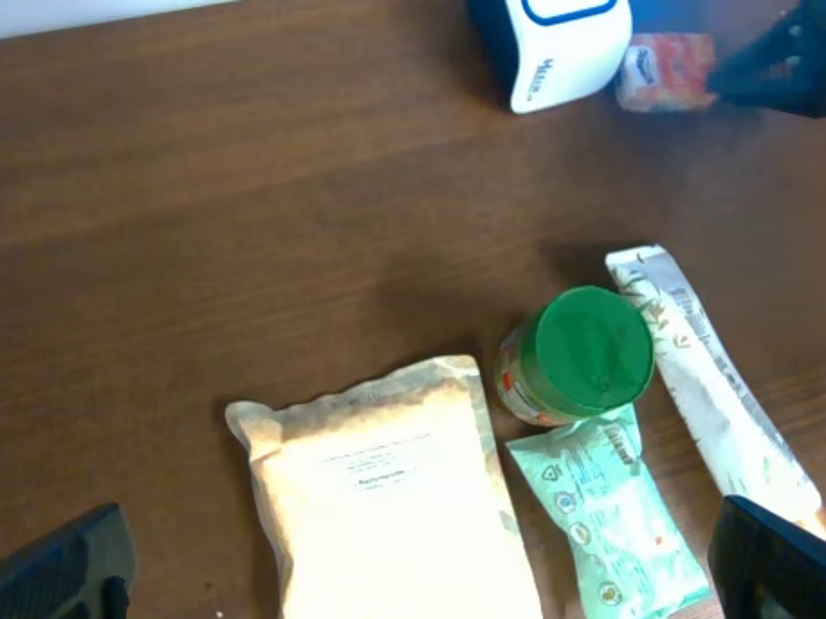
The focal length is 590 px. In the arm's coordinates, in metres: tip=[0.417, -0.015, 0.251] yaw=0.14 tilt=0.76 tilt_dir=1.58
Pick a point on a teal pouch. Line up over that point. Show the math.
Teal pouch: at (642, 580)
Going straight down, the gripper lands at: (364, 511)
Error right in the image ≈ 0.154 m
Error up in the image ≈ -0.034 m
Image right, in the arm's axes = (cos(yaw), sin(yaw)) = (cos(0.14), sin(0.14)) = (0.990, 0.140)
Image up, in the arm's axes = (-sin(yaw), cos(yaw)) = (-0.140, 0.990)
Move = error right * image right + error up * image up = 0.154 * (0.990, 0.140) + (-0.034) * (-0.140, 0.990) = (0.157, -0.012) m
Goal = tip + move = (0.417, -0.015) + (0.157, -0.012) = (0.574, -0.027) m
Length of the move = sqrt(0.157^2 + (-0.012)^2) = 0.157 m
Already lined up (within 0.02 m)? 0.157 >= 0.02, so no
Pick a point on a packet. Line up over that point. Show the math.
Packet: at (381, 489)
Going straight down, the gripper lands at: (364, 511)
Error right in the image ≈ 0.009 m
Error up in the image ≈ 0.012 m
Image right, in the arm's axes = (cos(yaw), sin(yaw)) = (cos(0.14), sin(0.14)) = (0.990, 0.140)
Image up, in the arm's axes = (-sin(yaw), cos(yaw)) = (-0.140, 0.990)
Move = error right * image right + error up * image up = 0.009 * (0.990, 0.140) + 0.012 * (-0.140, 0.990) = (0.007, 0.013) m
Goal = tip + move = (0.417, -0.015) + (0.007, 0.013) = (0.424, -0.002) m
Length of the move = sqrt(0.007^2 + 0.013^2) = 0.015 m
Already lined up (within 0.02 m)? 0.015 < 0.02, so yes
